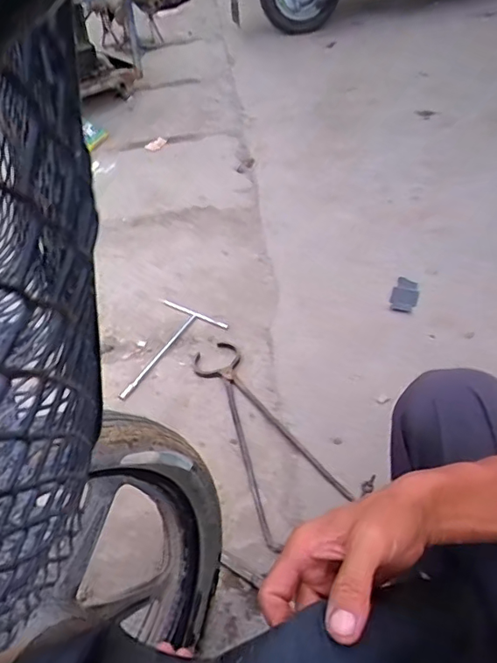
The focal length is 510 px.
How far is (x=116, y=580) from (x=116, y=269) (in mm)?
774

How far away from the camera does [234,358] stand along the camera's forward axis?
1.129m

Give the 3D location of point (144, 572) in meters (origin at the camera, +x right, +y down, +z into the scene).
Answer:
(-0.179, 0.417, 0.889)

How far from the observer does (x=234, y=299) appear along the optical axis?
4.221 feet

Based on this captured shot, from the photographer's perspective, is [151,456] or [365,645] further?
[151,456]

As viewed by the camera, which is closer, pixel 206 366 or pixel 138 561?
pixel 138 561

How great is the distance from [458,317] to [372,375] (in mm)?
236

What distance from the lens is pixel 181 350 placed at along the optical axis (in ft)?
3.907

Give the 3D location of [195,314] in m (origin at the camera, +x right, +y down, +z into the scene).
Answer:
(-0.129, -0.042, 1.256)

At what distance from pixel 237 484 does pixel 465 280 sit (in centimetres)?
68.9

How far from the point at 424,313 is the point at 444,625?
2.835ft

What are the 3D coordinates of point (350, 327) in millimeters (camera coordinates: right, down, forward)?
(227, -9, 1145)

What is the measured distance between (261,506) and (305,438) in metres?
0.154

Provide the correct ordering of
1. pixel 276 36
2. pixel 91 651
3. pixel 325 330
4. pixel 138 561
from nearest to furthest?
1. pixel 91 651
2. pixel 138 561
3. pixel 325 330
4. pixel 276 36

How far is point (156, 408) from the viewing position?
1075 mm

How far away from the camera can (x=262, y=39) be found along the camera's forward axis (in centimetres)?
224.8

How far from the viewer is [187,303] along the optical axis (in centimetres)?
128.2

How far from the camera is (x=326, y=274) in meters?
1.263

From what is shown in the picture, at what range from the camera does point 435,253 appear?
1252 millimetres

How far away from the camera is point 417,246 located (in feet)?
4.161

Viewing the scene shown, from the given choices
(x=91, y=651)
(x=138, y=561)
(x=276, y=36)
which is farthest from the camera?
(x=276, y=36)

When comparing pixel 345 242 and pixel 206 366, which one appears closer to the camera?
pixel 206 366

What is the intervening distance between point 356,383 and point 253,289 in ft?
1.249
